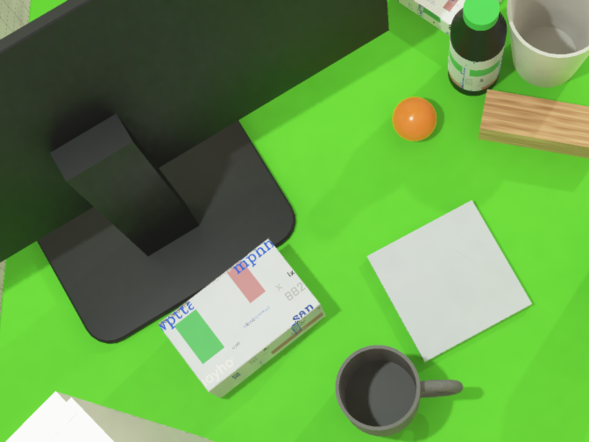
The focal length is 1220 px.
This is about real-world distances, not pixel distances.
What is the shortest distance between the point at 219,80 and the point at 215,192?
0.738 feet

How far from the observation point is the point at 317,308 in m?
1.06

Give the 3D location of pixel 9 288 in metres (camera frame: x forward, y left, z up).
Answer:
(1.150, 0.267, -0.063)

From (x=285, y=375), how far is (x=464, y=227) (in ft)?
0.69

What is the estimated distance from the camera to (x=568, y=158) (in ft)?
3.69

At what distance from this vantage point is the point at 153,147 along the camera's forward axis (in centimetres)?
98.0

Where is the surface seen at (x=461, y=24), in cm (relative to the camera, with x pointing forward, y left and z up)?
(102.9, -14.1, 16.6)

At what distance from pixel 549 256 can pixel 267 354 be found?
27.1 cm

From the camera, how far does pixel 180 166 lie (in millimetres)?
1150

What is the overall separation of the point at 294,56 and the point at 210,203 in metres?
0.22

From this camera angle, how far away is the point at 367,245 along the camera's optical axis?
3.692 ft

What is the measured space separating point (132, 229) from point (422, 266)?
264mm

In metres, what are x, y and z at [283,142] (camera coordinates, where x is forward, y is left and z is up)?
(1.156, 0.010, 0.074)

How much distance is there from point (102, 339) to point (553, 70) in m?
0.47

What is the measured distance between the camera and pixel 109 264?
1135 millimetres

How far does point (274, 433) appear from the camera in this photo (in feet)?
3.59

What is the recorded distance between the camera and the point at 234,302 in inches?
41.62

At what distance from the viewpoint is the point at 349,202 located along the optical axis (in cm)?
113.6
